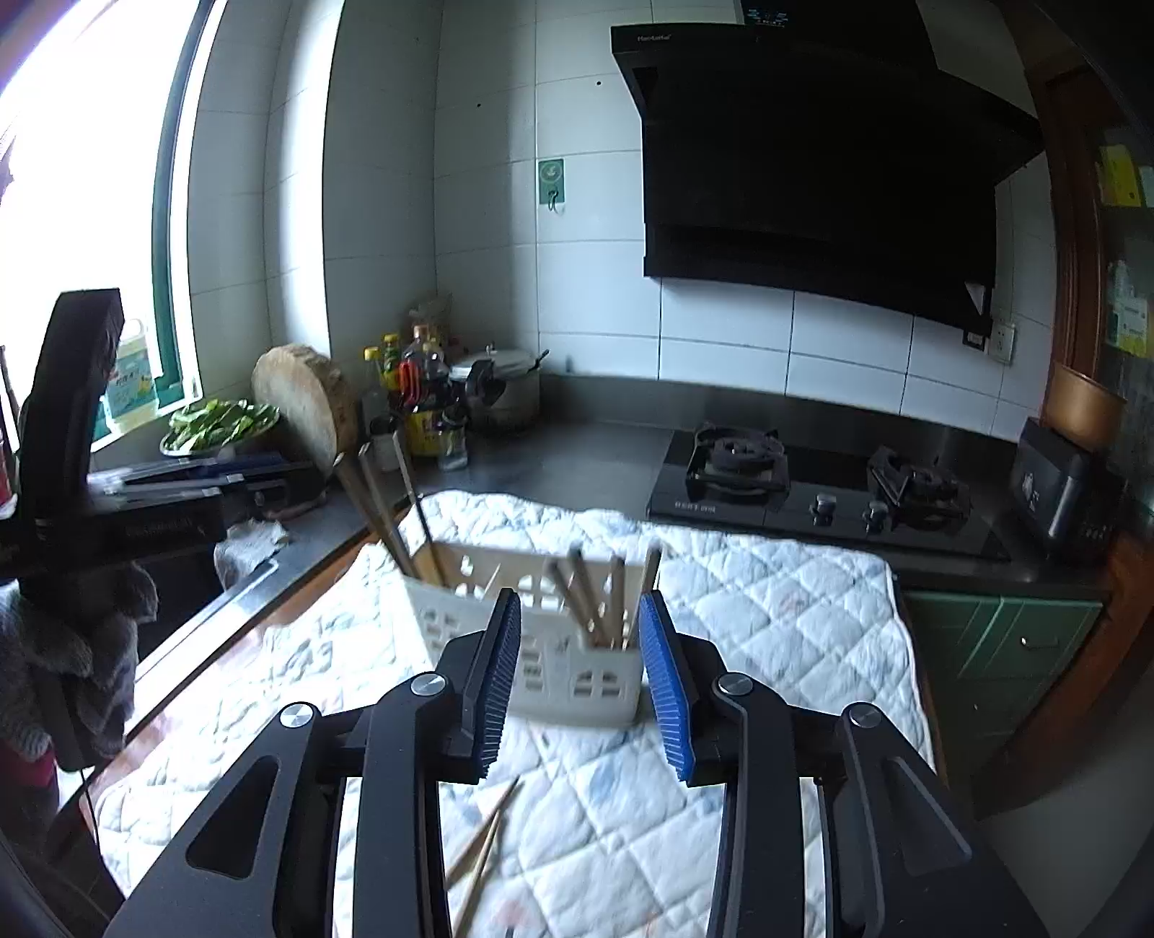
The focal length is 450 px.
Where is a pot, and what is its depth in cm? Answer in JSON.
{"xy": [503, 379], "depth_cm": 97.4}
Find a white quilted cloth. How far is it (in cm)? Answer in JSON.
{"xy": [603, 845], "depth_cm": 24.7}
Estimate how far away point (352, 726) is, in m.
0.068
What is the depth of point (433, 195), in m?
1.032
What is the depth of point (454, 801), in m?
0.276
